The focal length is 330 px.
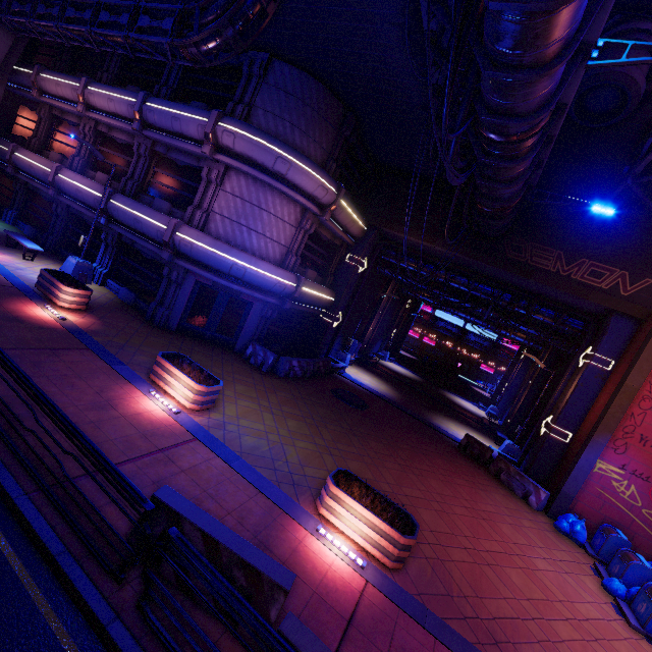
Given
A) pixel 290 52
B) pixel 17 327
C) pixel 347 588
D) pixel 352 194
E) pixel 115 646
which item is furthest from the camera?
pixel 352 194

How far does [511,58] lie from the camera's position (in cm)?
654

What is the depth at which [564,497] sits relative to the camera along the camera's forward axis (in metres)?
13.4

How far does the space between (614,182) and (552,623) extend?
17.8 m

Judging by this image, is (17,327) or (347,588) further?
(17,327)

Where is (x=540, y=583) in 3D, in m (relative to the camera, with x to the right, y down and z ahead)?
(5.81, 6.97, 8.83)

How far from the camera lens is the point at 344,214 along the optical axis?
1683cm

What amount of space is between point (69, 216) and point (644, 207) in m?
29.3

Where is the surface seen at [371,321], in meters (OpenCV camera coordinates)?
(3.95, -0.40, 28.41)

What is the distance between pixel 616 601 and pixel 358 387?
13.0 meters

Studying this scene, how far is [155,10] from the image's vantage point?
11680mm

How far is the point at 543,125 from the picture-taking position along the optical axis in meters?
8.77

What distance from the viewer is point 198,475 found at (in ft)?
23.2

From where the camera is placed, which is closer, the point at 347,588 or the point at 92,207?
the point at 347,588

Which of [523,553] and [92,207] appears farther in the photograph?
[92,207]

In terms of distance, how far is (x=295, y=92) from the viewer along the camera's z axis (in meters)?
13.5

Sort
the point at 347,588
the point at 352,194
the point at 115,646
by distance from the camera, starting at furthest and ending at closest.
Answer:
the point at 352,194 > the point at 347,588 > the point at 115,646

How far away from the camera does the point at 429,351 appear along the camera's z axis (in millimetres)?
66562

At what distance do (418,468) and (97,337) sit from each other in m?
12.5

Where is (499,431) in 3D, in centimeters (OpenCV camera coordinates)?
(1186, 720, 2227)

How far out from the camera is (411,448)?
1409 cm

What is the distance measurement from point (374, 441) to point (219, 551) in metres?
9.14

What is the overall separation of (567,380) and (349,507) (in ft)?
51.8
